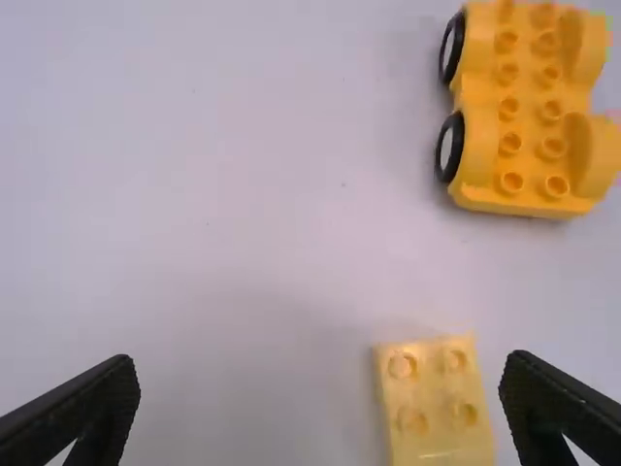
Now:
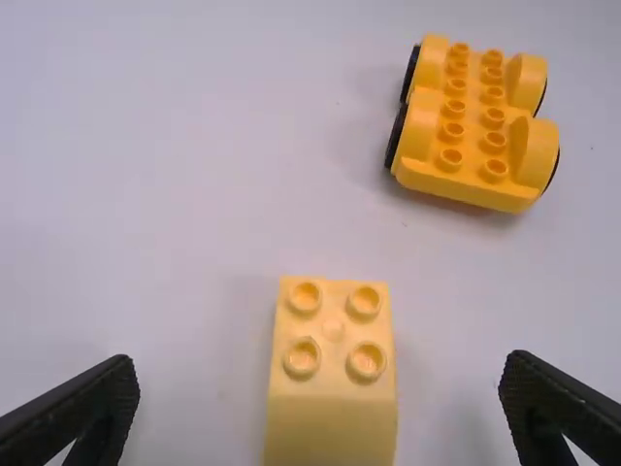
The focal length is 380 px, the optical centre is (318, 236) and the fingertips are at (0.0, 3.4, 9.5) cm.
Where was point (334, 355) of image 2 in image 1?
[438, 416]
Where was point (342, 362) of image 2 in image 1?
[445, 421]
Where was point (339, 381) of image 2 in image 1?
[446, 439]
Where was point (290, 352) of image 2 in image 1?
[401, 418]
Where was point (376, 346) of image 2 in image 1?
[472, 406]
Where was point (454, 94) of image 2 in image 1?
[507, 86]
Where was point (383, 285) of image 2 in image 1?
[468, 342]
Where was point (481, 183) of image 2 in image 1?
[541, 202]
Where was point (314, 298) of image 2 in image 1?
[410, 364]
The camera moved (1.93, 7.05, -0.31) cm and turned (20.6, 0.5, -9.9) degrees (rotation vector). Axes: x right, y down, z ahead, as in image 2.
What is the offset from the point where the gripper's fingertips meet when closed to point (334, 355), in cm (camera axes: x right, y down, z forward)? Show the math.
In image 1: (438, 416)
Lens distortion: small
Without the rotation = (438, 416) rotated by (-20.6, -0.5, 9.9) degrees = (414, 654)
Disparity in y = 654 − 355 = 299 px
Pixels from centre = 654 − 236 = 418 px
Depth = (focal length × move down − pixels from centre × move ahead) / disparity = (380 × 7.05 − 418 × (-0.31)) / 299 = (2679 − (-129.58)) / 299 = 2808.58 / 299 = 9.4 cm
Right of the camera = (x − centre x) × depth / focal length = (334 − 318) × 9.4 / 380 = 0.4 cm
Down from the camera = (y − centre y) × depth / focal length = (355 − 236) × 9.4 / 380 = 2.9 cm
From the fingertips = (right, down, depth) − fingertips = (0.4, 2.9, 9.4) − (0.0, 3.4, 9.5) = (0.4, -0.5, -0.1) cm
Between the fingers? yes
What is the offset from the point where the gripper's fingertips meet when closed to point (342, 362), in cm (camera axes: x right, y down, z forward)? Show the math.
In image 1: (445, 421)
Lens distortion: small
Without the rotation = (445, 421) rotated by (-20.6, -0.5, 9.9) degrees = (423, 664)
Disparity in y = 664 − 362 = 302 px
Pixels from centre = 664 − 236 = 428 px
Depth = (focal length × move down − pixels from centre × move ahead) / disparity = (380 × 7.05 − 428 × (-0.31)) / 302 = (2679 − (-132.68)) / 302 = 2811.68 / 302 = 9.3 cm
Right of the camera = (x − centre x) × depth / focal length = (342 − 318) × 9.3 / 380 = 0.6 cm
Down from the camera = (y − centre y) × depth / focal length = (362 − 236) × 9.3 / 380 = 3.1 cm
From the fingertips = (right, down, depth) − fingertips = (0.6, 3.1, 9.3) − (0.0, 3.4, 9.5) = (0.6, -0.3, -0.2) cm
Between the fingers? yes
